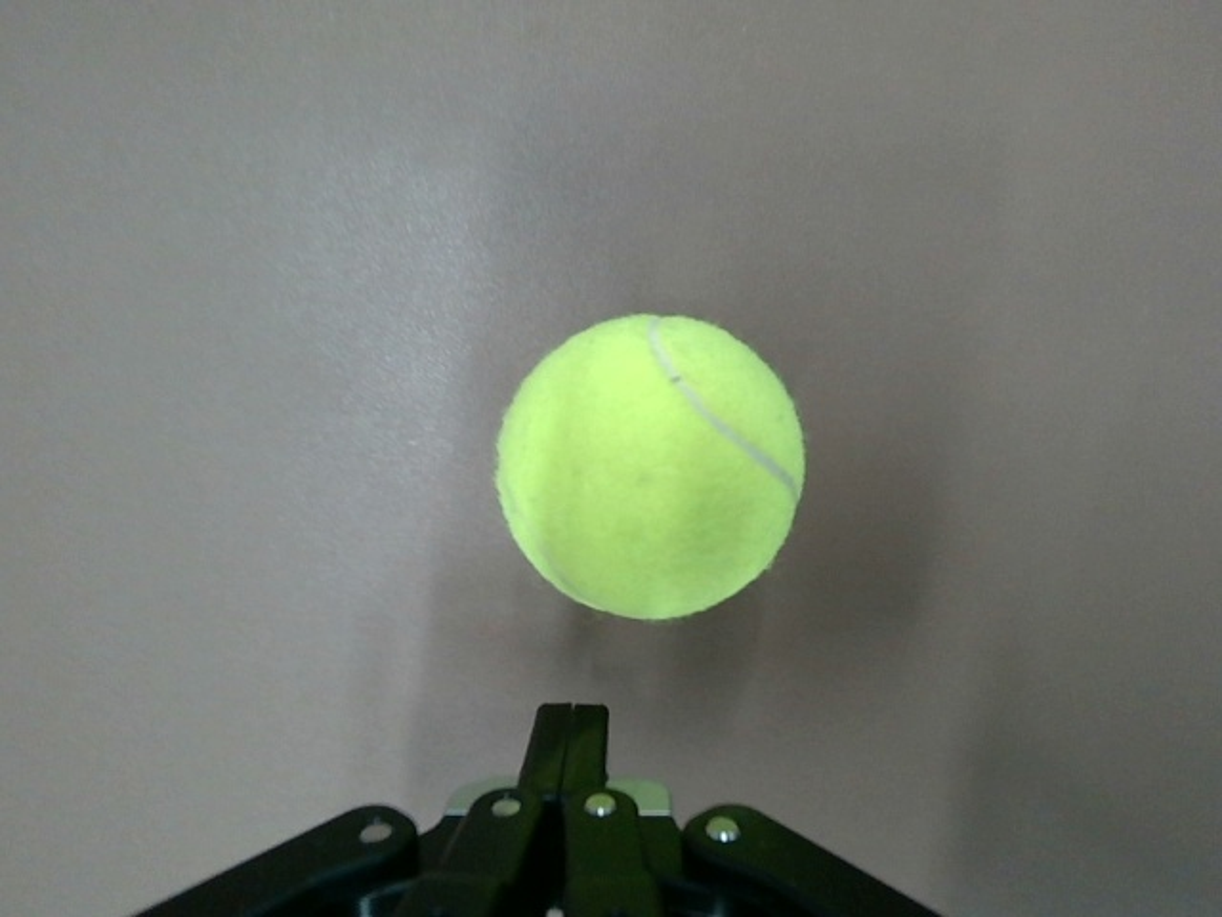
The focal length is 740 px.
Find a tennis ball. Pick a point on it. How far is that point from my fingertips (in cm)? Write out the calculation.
Where the fingertips would meet: at (570, 746), depth ≈ 16.4 cm
Tennis ball: at (652, 459), depth ≈ 13.2 cm
Forward = object depth - fingertip depth = 13.2 - 16.4 = -3.2 cm
Right of the fingertips ≈ 1.7 cm
Down from the fingertips ≈ -6.4 cm
Straight-line distance = √(forward² + right² + down²) = √((-3.2)² + 1.7² + (-6.4)²) = 7.4 cm
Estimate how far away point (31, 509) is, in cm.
17.4
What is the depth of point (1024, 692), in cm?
19.8
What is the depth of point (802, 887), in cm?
9.7
